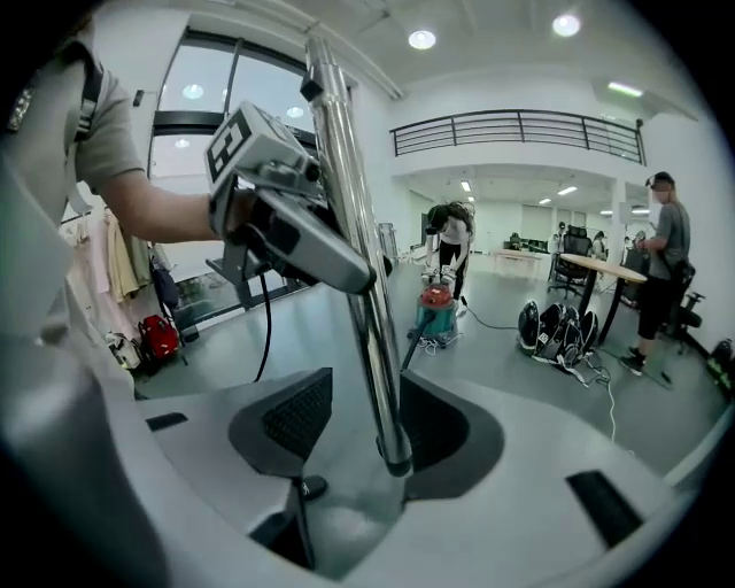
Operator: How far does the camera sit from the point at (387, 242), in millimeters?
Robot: About 4479 mm.
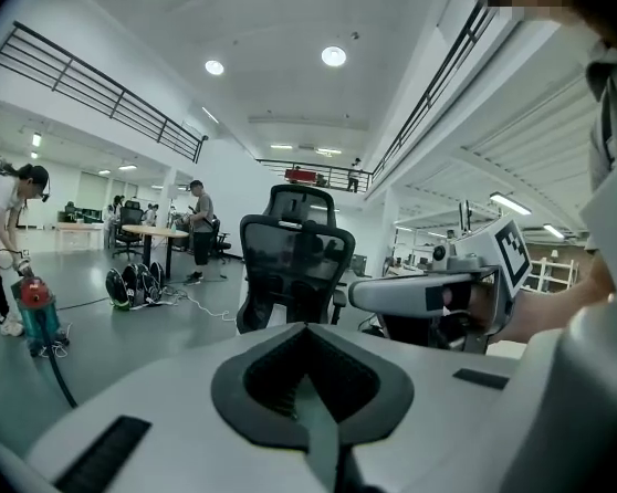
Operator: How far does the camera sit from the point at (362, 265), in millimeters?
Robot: About 6110 mm.
